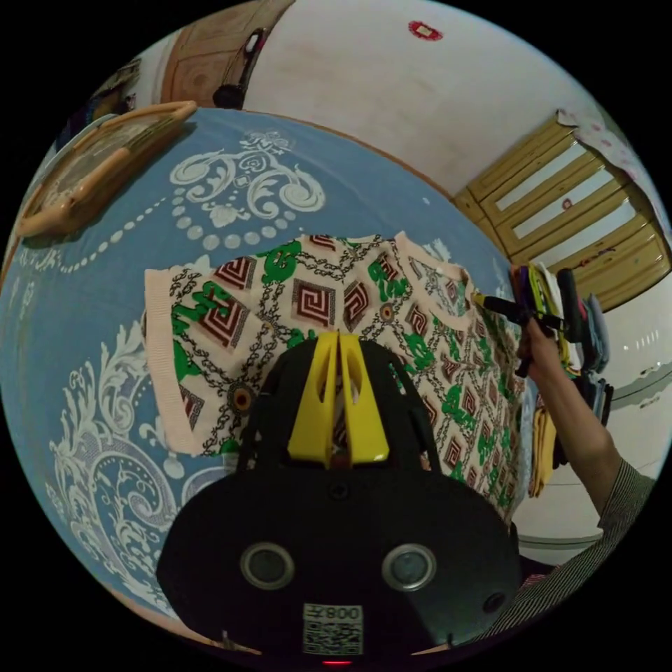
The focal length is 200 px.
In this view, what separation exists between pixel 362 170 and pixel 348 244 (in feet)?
0.856

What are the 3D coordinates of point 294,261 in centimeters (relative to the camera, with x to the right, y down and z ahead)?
(-4.8, -8.8, 20.2)

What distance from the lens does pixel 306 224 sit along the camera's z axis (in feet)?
0.764

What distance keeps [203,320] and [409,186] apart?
0.543 metres

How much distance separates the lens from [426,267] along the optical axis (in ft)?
1.026

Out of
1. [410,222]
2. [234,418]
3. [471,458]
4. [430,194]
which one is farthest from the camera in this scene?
[430,194]

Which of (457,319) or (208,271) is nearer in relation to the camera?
(208,271)

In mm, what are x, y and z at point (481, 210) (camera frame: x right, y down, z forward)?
(1508, -1388, 1469)

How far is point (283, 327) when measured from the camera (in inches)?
7.08

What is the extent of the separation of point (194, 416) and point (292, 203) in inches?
11.08

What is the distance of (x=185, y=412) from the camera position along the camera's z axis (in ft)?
0.405

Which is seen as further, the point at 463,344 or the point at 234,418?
the point at 463,344

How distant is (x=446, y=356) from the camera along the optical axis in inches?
10.99

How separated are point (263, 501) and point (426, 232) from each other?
18.56 inches

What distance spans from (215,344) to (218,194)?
0.209m

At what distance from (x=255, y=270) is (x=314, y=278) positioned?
6.4cm

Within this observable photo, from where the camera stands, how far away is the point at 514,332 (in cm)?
48.5

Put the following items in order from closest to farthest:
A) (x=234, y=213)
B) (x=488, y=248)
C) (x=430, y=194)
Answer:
(x=234, y=213) → (x=430, y=194) → (x=488, y=248)

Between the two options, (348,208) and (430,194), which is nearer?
(348,208)

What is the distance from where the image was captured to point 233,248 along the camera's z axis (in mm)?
185

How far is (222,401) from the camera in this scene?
5.60 inches

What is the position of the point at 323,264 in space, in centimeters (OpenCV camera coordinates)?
(-1.8, -8.7, 21.2)

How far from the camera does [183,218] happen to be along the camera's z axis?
6.43 inches
